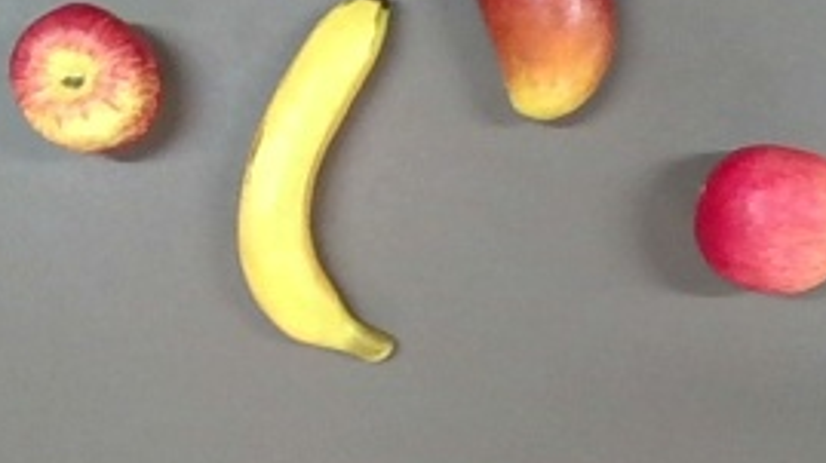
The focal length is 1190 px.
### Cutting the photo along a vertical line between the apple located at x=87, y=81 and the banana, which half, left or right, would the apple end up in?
Left

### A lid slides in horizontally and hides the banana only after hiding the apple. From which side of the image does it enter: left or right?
Left

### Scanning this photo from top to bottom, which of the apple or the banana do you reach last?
The banana

